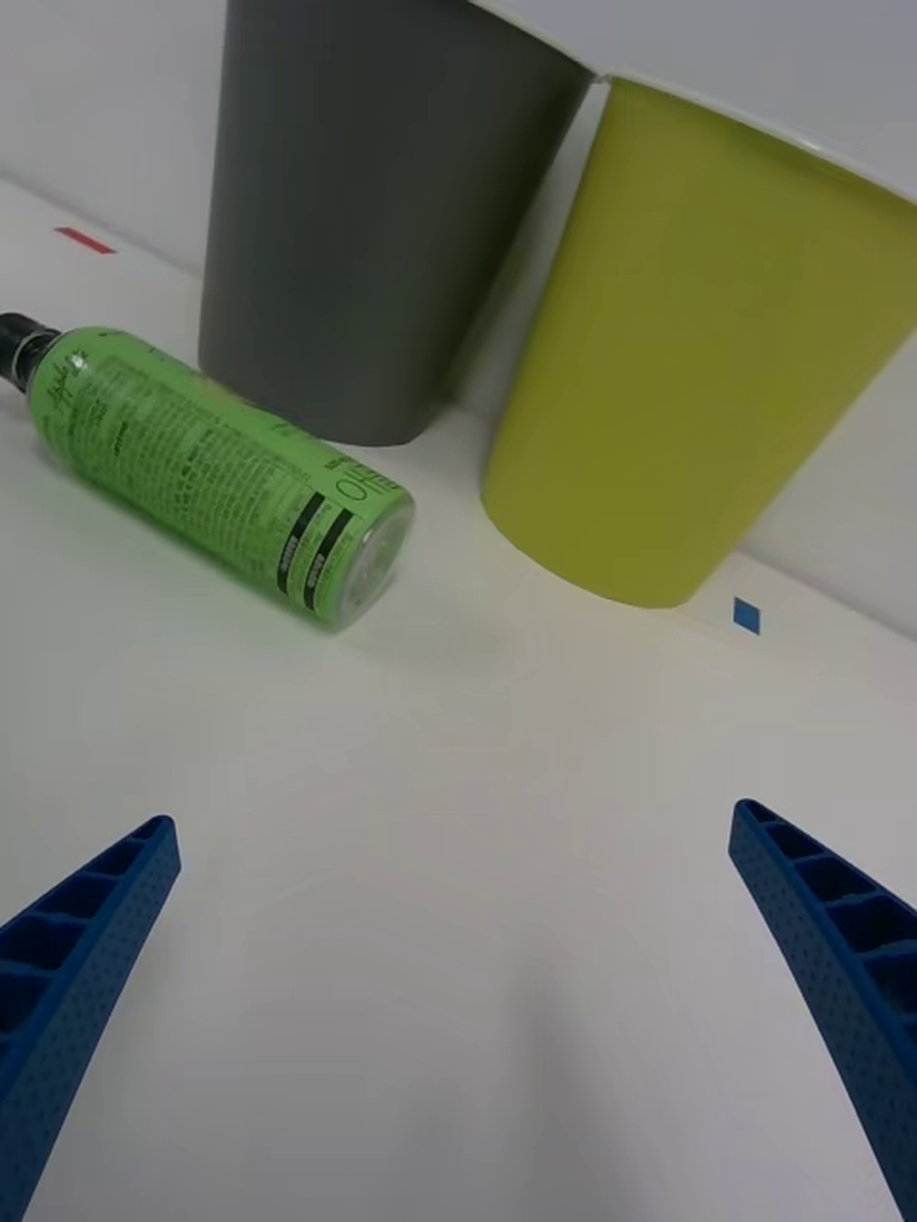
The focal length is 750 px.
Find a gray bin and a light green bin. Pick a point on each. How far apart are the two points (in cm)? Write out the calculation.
Gray bin: at (363, 210), depth ≈ 36.3 cm
Light green bin: at (698, 356), depth ≈ 34.3 cm
Offset across the image ≈ 17.5 cm
Depth offset = 36.3 - 34.3 = 2.0 cm
Total distance = √(offset across the image² + depth offset²) = √(17.5² + 2.0²) = 17.6 cm
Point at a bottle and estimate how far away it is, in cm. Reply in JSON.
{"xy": [211, 468], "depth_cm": 29.1}
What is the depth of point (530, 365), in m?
0.418
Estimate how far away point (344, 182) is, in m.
0.355
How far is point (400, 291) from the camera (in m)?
0.398
